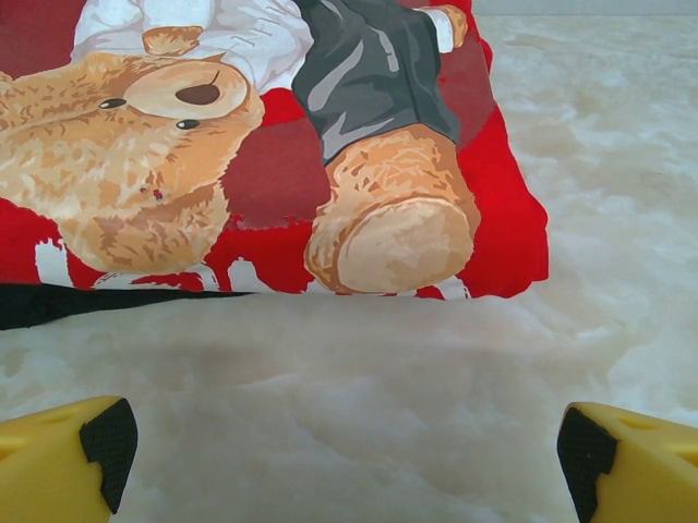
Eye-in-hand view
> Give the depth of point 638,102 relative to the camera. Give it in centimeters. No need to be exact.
28 cm
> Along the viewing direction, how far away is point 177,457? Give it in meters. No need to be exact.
0.15 m
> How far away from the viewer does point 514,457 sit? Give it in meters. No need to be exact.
0.14 m
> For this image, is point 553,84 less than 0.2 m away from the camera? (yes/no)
No
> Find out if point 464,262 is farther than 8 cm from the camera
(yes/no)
Yes
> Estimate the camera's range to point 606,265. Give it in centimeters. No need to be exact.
19 cm
